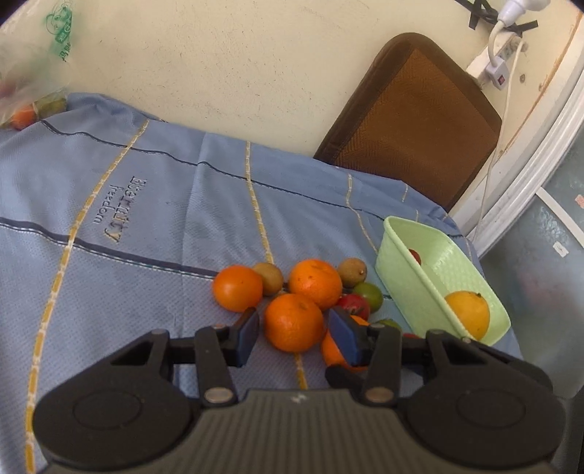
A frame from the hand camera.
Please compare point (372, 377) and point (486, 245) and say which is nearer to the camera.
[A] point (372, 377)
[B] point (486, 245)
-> A
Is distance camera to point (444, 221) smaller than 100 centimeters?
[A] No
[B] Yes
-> B
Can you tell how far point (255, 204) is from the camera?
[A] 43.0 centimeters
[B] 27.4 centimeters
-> B
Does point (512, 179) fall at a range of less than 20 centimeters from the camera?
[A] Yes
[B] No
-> B
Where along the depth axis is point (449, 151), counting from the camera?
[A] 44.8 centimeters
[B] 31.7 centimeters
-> A
